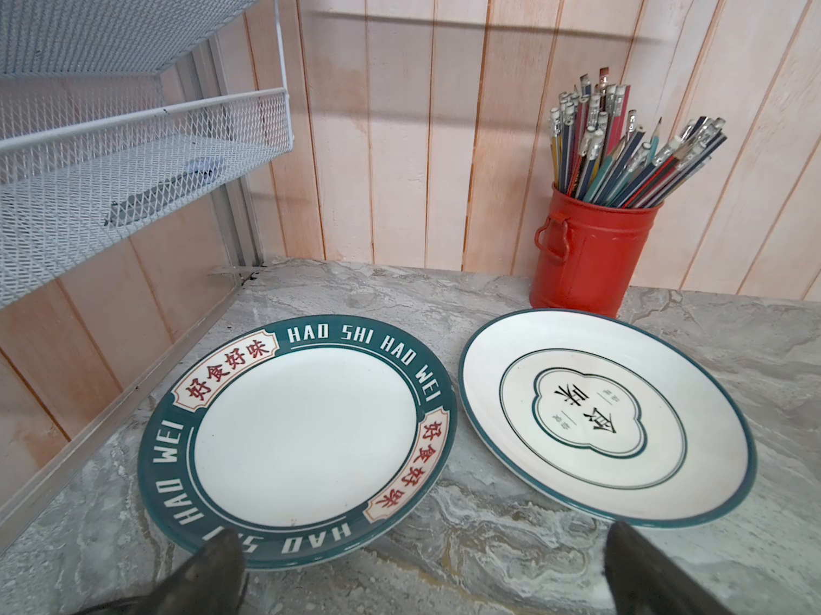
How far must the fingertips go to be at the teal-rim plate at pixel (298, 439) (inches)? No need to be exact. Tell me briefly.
Around 7 inches to the teal-rim plate at pixel (298, 439).
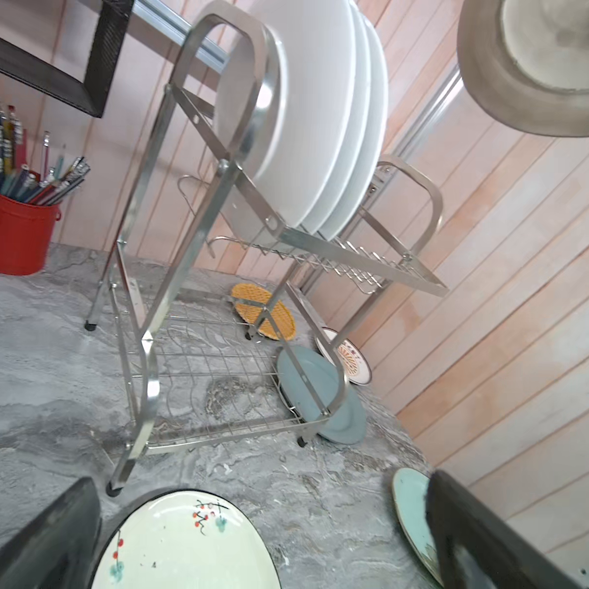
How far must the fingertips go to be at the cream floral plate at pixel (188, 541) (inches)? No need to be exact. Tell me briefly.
Around 13 inches to the cream floral plate at pixel (188, 541).
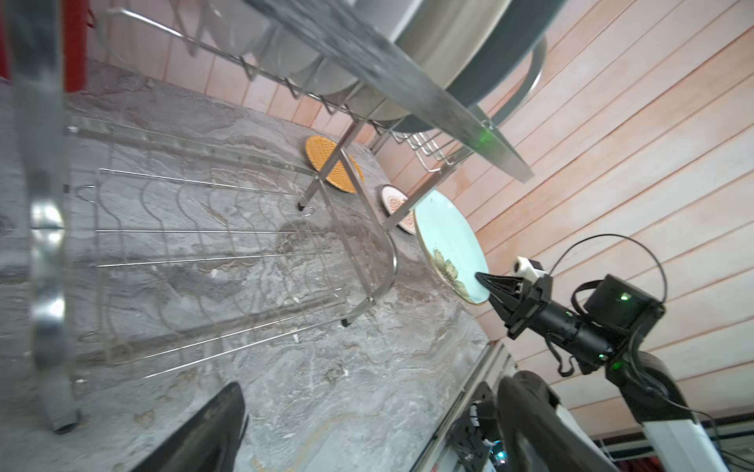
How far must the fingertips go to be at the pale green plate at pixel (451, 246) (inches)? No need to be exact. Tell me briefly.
Around 15 inches to the pale green plate.
